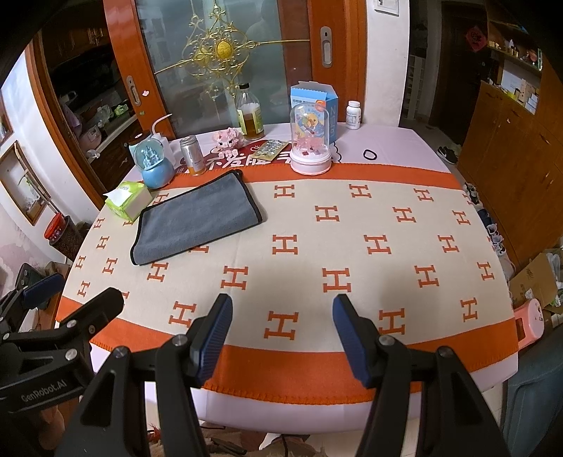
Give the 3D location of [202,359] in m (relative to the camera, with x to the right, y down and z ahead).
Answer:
(-0.032, 0.047, 0.072)

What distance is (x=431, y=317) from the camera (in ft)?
0.92

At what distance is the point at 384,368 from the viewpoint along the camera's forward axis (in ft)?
0.22

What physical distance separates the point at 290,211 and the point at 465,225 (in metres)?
0.43

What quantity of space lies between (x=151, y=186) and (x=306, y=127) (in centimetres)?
45.8

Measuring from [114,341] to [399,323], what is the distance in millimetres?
520

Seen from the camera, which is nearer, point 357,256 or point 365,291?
point 365,291

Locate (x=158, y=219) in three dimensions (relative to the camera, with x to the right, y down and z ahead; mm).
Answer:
(-300, -55, 457)

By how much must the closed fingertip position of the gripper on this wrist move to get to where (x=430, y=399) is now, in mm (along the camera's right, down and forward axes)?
(58, 27, -76)

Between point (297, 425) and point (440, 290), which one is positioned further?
point (440, 290)

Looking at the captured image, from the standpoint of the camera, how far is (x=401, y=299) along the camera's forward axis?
308mm

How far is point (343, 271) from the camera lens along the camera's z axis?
1.153 feet

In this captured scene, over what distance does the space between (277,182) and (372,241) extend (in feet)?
0.85

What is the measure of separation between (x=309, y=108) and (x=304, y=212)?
0.775 feet

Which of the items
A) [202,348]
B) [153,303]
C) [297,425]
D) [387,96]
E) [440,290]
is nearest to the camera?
[202,348]

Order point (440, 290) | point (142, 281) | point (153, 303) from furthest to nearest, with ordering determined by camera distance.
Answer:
point (142, 281) → point (153, 303) → point (440, 290)

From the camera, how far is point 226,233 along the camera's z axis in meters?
0.41

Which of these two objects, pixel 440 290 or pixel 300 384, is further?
pixel 440 290

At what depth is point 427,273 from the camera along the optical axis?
1.073ft

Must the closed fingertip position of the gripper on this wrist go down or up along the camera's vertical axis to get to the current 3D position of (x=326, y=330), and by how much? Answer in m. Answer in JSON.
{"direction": "down", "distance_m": 0.096}

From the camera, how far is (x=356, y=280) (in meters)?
0.34

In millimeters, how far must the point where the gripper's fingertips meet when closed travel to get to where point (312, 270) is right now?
235

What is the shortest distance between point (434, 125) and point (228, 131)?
335.8 centimetres

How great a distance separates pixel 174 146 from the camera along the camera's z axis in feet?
2.38

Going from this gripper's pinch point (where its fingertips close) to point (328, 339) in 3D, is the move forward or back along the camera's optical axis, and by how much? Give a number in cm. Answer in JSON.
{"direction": "forward", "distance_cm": 15.9}

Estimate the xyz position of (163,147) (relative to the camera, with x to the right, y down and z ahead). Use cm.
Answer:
(-33.7, -26.8, 50.1)

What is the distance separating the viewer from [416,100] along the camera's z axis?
7.582 ft
